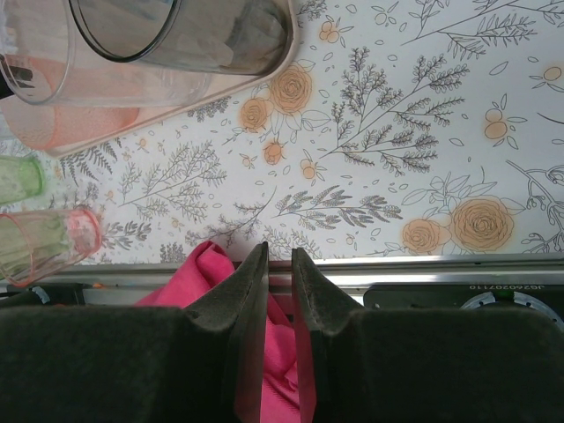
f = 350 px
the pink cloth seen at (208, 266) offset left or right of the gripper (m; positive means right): -0.067
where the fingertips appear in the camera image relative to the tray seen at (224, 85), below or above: below
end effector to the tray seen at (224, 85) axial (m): 0.208
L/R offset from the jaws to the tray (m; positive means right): -0.054
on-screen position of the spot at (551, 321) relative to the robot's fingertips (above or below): below
